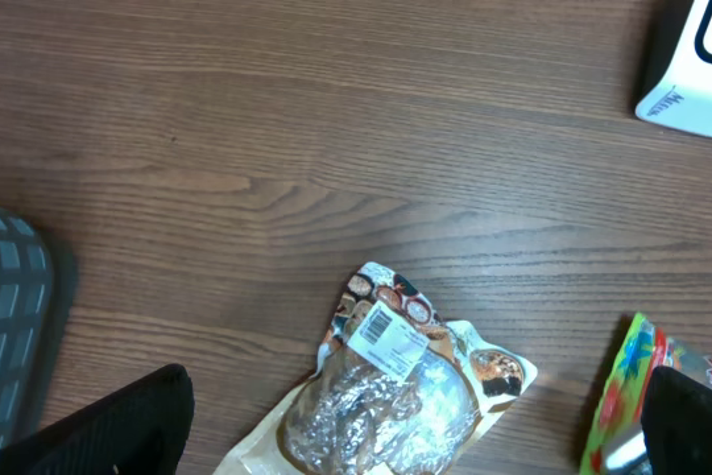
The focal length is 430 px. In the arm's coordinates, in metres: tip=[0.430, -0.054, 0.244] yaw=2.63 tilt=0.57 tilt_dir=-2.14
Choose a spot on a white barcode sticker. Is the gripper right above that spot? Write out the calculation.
White barcode sticker: pixel (388, 342)
Where the gripper would land: (401, 318)
Gap right in the image ≈ -0.009 m
Gap up in the image ≈ -0.017 m
Image right, in the arm's axes = (cos(yaw), sin(yaw)) = (cos(2.63), sin(2.63)) = (-0.872, 0.490)
Image up, in the arm's axes = (-sin(yaw), cos(yaw)) = (-0.490, -0.872)
Move = gap right · image right + gap up · image up = -0.009 · (-0.872, 0.490) + (-0.017) · (-0.490, -0.872) = (0.016, 0.010) m
Goal = tip + move = (0.430, -0.054) + (0.016, 0.010) = (0.446, -0.044) m
Distance to move = √(0.016² + 0.010²) = 0.019 m
Lined up (within 0.02 m)? 0.019 < 0.02, so yes
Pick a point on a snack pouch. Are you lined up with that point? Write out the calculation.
Snack pouch: pixel (412, 388)
Where the gripper would land: (401, 318)
Gap right in the image ≈ 0.008 m
Gap up in the image ≈ -0.049 m
Image right, in the arm's axes = (cos(yaw), sin(yaw)) = (cos(2.63), sin(2.63)) = (-0.872, 0.490)
Image up, in the arm's axes = (-sin(yaw), cos(yaw)) = (-0.490, -0.872)
Move = gap right · image right + gap up · image up = 0.008 · (-0.872, 0.490) + (-0.049) · (-0.490, -0.872) = (0.017, 0.047) m
Goal = tip + move = (0.430, -0.054) + (0.017, 0.047) = (0.447, -0.007) m
Distance to move = √(0.017² + 0.047²) = 0.050 m
Lined up (within 0.02 m)? 0.050 ≥ 0.02, so no
